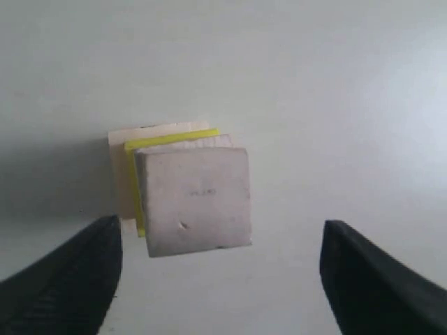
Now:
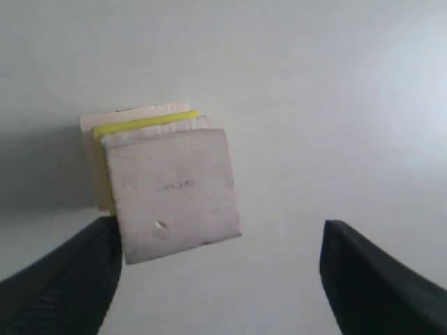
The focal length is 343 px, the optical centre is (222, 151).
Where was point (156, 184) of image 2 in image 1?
[183, 190]
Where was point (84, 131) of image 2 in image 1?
[111, 145]
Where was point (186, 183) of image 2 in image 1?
[209, 191]
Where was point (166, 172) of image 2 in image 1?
[193, 180]
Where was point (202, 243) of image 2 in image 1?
[217, 247]
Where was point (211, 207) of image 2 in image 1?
[229, 215]
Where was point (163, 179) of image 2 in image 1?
[190, 185]
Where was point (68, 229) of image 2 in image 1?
hidden
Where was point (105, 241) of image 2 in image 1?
on the gripper
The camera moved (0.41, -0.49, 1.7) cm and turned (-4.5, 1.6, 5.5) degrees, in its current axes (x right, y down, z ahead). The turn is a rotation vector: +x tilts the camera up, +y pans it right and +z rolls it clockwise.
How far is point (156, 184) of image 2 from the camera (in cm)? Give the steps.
Same point in image 1: (183, 190)
Lens distortion: small
Corrected for the turn = (183, 190) rotated by (4.5, -1.6, -5.5) degrees = (176, 167)
Disparity in x = 176 − 156 = 20 px
Pixels from centre = 176 − 222 = -46 px
Depth = (focal length × move right − pixels from centre × move ahead) / disparity = (343 × 0.41 − (-46) × 1.7) / 20 = (140.63 − (-78.2)) / 20 = 218.83 / 20 = 10.9 cm
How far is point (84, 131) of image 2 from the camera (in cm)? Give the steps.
Same point in image 1: (111, 145)
Lens distortion: small
Corrected for the turn = (111, 145) rotated by (4.5, -1.6, -5.5) degrees = (99, 129)
Disparity in x = 99 − 84 = 15 px
Pixels from centre = 99 − 222 = -123 px
Depth = (focal length × move right − pixels from centre × move ahead) / disparity = (343 × 0.41 − (-123) × 1.7) / 15 = (140.63 − (-209.1)) / 15 = 349.73 / 15 = 23.3 cm
